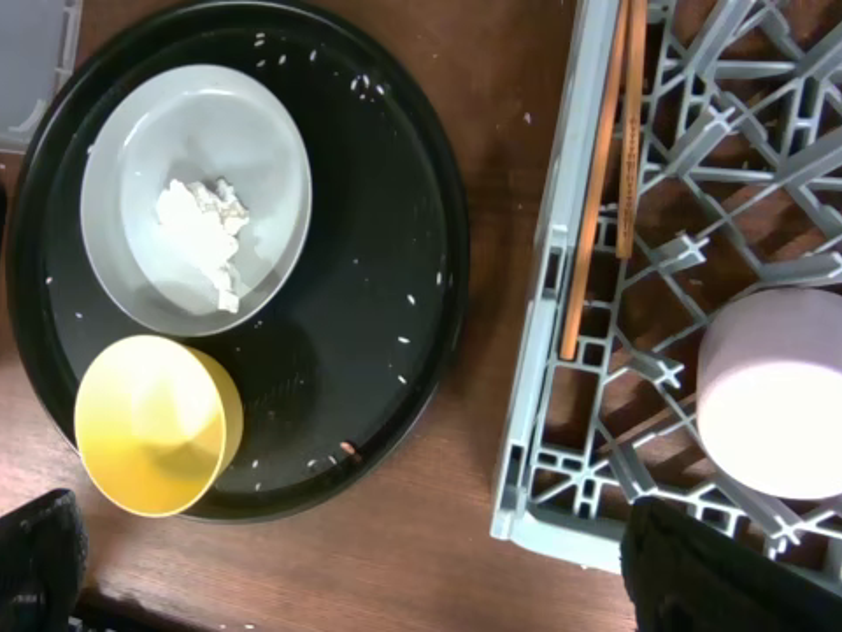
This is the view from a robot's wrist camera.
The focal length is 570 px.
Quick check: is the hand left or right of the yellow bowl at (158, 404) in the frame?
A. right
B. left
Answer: A
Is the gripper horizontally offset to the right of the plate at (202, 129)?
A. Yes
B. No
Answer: A
